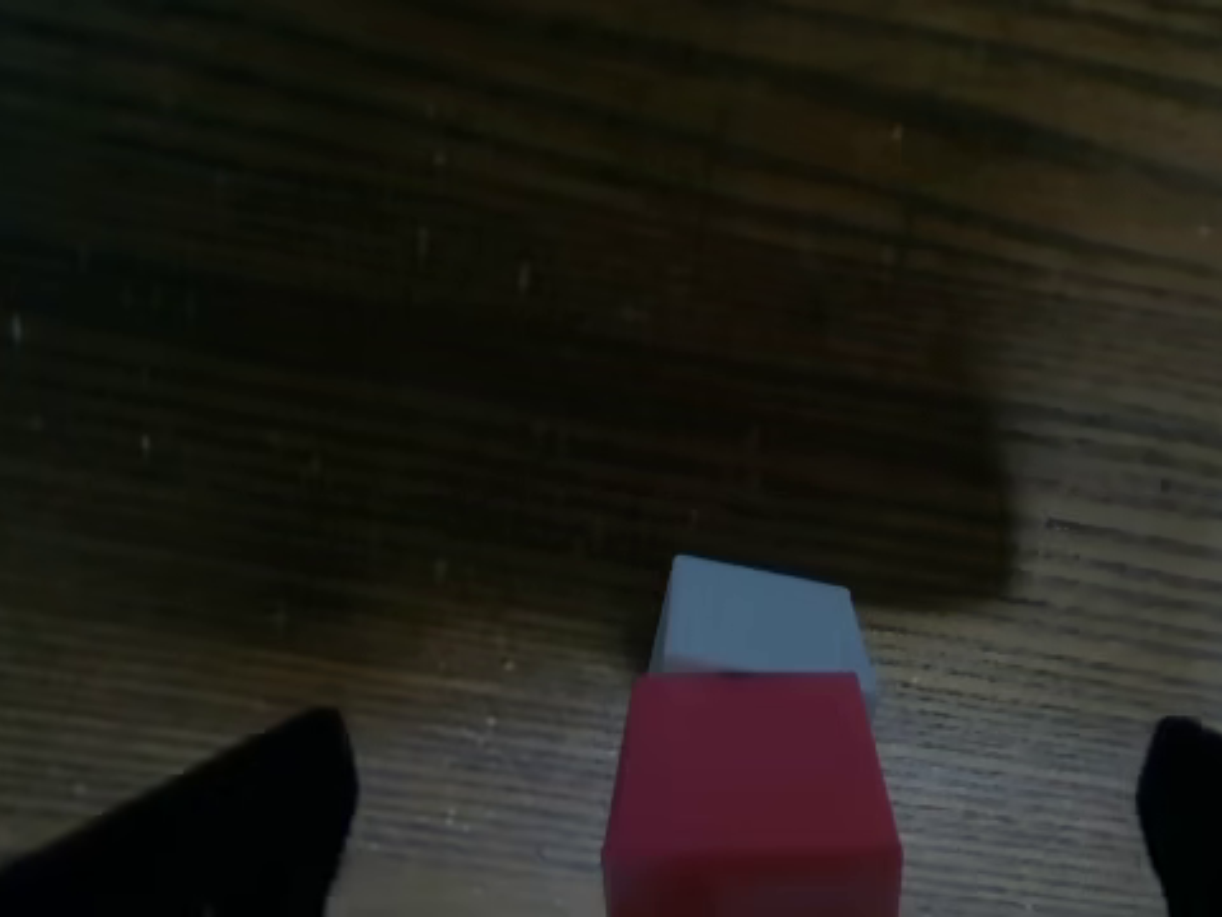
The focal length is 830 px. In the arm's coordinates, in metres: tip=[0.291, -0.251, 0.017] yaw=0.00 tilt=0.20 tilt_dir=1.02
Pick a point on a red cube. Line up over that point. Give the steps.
Red cube: at (754, 796)
Where the gripper would land: (730, 648)
Gap right in the picture ≈ 0.001 m
Gap up in the picture ≈ 0.011 m, after correcting for the viewing angle (in raw pixels, the point is below the landing spot)
Picture right, in the arm's axes = (cos(yaw), sin(yaw)) = (cos(0.00), sin(0.00)) = (1.000, 0.000)
Picture up, in the arm's axes = (-sin(yaw), cos(yaw)) = (0.000, 1.000)
Move = gap right × picture right + gap up × picture up = 0.001 × (1.000, 0.000) + 0.011 × (0.000, 1.000) = (0.001, 0.011) m
New position = tip + move = (0.291, -0.251) + (0.001, 0.011) = (0.292, -0.240) m
Distance to move = √(0.001² + 0.011²) = 0.011 m
Already lined up (within 0.02 m)? 0.011 < 0.02, so yes
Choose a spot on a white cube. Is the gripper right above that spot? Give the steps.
White cube: at (754, 620)
Where the gripper would land: (730, 648)
Gap right in the picture ≈ 0.003 m
Gap up in the picture ≈ 0.012 m
Picture right, in the arm's axes = (cos(yaw), sin(yaw)) = (cos(0.00), sin(0.00)) = (1.000, 0.000)
Picture up, in the arm's axes = (-sin(yaw), cos(yaw)) = (0.000, 1.000)
Move = gap right × picture right + gap up × picture up = 0.003 × (1.000, 0.000) + 0.012 × (0.000, 1.000) = (0.003, 0.012) m
New position = tip + move = (0.291, -0.251) + (0.003, 0.012) = (0.294, -0.239) m
Distance to move = √(0.003² + 0.012²) = 0.012 m
Lined up (within 0.02 m)? 0.012 < 0.02, so yes
